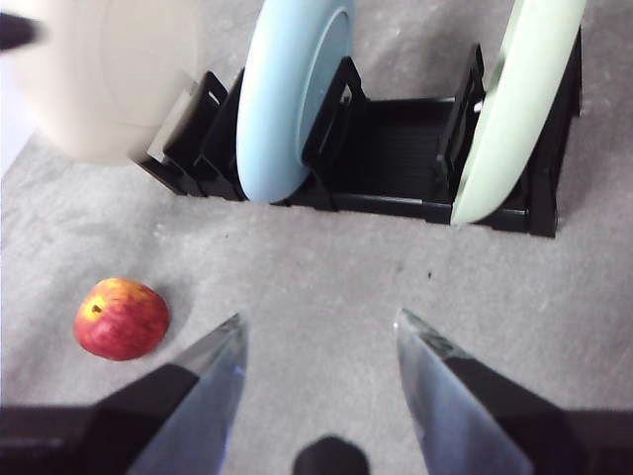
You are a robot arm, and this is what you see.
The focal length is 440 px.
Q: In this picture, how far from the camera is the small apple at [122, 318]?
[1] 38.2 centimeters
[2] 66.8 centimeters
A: [1] 38.2 centimeters
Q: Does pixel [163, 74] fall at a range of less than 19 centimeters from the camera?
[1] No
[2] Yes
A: [1] No
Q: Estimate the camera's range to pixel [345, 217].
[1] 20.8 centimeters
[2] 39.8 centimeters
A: [2] 39.8 centimeters
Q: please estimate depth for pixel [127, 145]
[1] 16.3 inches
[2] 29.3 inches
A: [1] 16.3 inches
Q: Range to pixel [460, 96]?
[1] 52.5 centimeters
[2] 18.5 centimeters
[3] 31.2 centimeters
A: [3] 31.2 centimeters
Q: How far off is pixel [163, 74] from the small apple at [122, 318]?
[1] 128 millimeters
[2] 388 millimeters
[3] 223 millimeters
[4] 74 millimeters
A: [3] 223 millimeters
